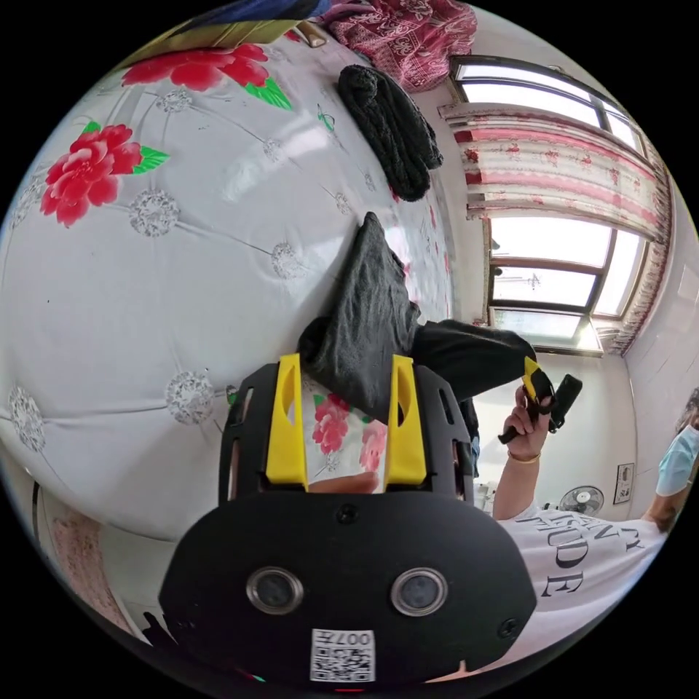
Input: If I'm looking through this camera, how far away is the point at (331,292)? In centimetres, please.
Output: 24.9
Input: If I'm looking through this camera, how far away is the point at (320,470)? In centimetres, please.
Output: 23.6
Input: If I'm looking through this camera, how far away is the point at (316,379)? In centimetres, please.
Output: 22.6
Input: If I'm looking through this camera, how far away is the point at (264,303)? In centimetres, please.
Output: 16.7
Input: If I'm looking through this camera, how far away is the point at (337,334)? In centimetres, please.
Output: 21.7
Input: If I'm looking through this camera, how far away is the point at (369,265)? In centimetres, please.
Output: 28.3
